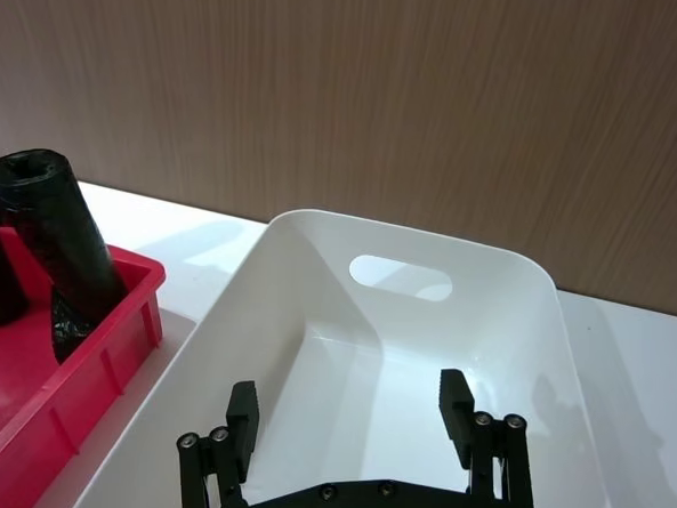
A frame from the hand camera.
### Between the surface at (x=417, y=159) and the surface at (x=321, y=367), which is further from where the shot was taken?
The surface at (x=417, y=159).

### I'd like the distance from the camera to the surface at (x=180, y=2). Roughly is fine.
41 centimeters.

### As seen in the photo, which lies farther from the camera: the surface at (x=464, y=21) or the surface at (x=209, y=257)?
The surface at (x=209, y=257).

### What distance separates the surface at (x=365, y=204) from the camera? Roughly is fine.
49 centimeters.

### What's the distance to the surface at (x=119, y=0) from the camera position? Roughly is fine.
42 centimeters.

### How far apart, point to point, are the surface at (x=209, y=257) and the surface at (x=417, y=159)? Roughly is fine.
24 centimeters.

